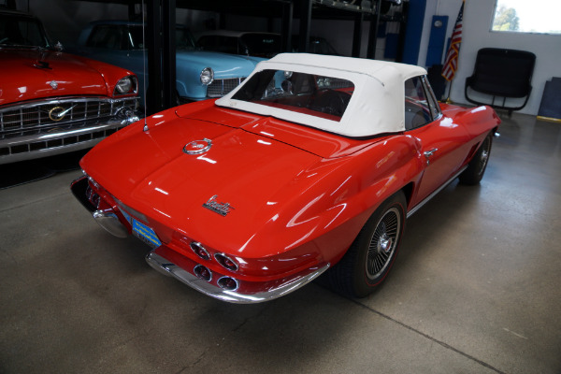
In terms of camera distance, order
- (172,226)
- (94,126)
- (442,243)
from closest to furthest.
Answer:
(172,226) → (442,243) → (94,126)

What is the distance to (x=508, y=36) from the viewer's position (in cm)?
900

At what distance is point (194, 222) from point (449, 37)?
10.1 m

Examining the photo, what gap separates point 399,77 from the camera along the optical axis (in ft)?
8.07

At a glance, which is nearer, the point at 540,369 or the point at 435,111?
the point at 540,369

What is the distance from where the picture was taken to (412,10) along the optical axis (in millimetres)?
10055

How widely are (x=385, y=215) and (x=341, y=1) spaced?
5.65 metres

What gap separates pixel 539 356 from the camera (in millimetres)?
1842

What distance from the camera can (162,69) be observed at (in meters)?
4.42

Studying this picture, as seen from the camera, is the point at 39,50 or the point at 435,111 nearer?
the point at 435,111

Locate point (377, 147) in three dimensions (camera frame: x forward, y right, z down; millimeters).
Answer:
(2033, 480, -197)

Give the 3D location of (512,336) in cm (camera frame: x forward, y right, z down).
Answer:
(196, 111, 71)

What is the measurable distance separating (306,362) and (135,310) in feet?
2.85

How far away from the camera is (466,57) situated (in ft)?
31.6

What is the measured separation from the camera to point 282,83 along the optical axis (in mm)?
2680

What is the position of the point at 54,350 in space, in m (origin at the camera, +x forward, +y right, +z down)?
(1.73, -0.95, 0.69)

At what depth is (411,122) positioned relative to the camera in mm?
2637

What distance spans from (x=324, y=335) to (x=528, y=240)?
194cm

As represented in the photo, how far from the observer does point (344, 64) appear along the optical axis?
98.7 inches

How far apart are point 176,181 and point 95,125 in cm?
229

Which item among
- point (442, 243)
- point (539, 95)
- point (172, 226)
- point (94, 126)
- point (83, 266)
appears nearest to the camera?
point (172, 226)

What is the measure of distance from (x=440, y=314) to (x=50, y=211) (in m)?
2.66

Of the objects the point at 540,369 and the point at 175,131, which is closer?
the point at 540,369
